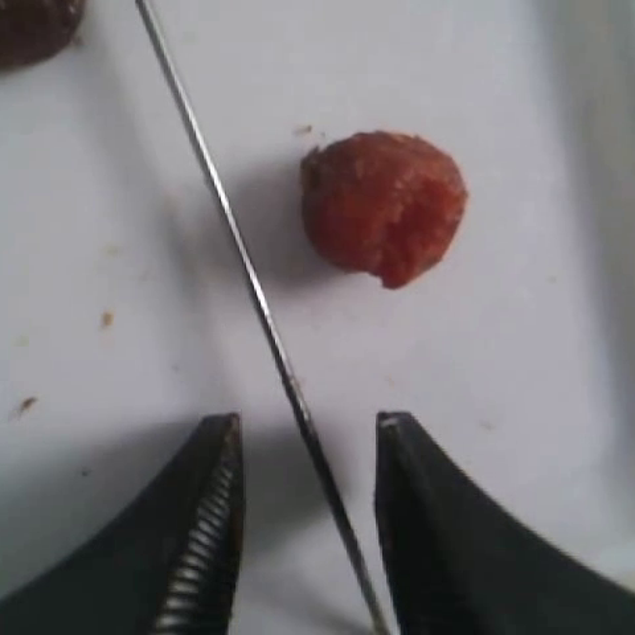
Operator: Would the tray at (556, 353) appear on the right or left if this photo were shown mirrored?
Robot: left
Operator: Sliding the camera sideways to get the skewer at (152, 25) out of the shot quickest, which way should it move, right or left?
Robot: right
